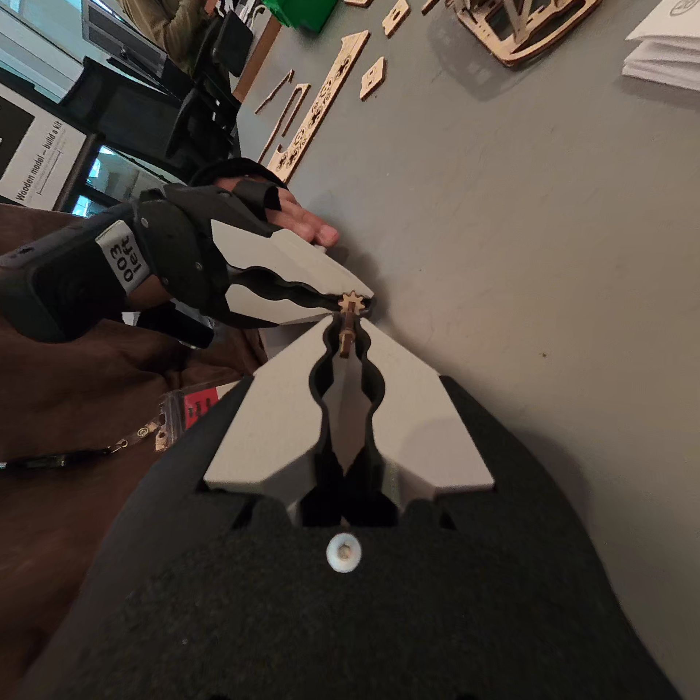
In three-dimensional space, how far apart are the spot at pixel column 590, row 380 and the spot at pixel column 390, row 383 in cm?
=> They're about 6.6 centimeters apart.
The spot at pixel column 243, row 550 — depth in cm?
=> Roughly 5.0 centimeters from the viewpoint.
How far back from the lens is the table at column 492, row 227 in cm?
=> Close to 13.6 centimeters.
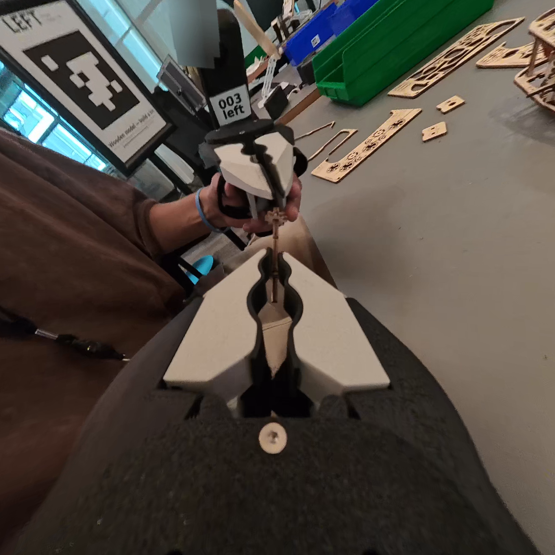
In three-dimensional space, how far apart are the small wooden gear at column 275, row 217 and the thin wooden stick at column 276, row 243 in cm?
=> They're about 1.8 centimeters apart.
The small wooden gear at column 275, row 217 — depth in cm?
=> Roughly 14.8 centimeters from the viewpoint.
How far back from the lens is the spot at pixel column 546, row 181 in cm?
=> Close to 18.9 centimeters.
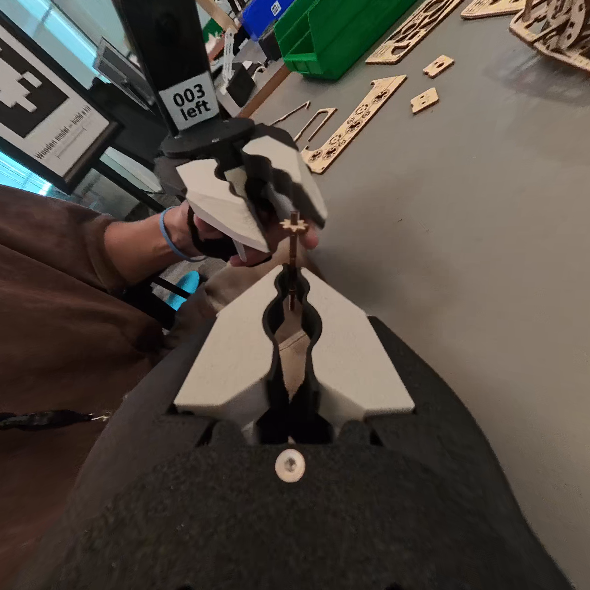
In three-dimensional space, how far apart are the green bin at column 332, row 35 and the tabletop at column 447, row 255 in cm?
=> They're about 45.2 centimeters apart.
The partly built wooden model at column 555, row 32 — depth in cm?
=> Roughly 18.5 centimeters from the viewpoint.
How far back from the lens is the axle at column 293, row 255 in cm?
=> Close to 13.8 centimeters.
